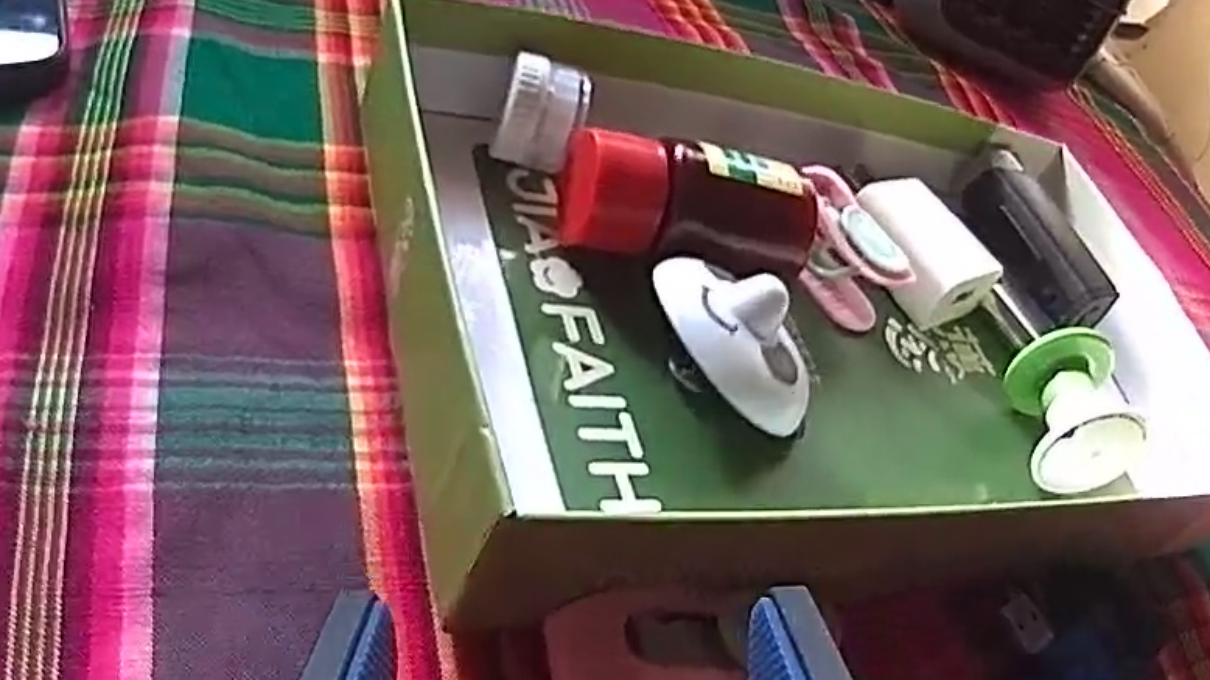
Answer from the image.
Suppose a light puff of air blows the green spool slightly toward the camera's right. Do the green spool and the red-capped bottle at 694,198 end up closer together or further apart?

further apart

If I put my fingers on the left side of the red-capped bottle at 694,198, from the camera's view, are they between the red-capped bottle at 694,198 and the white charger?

no

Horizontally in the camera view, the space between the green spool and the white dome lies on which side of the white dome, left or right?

right

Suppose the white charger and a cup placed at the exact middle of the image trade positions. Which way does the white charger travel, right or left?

left

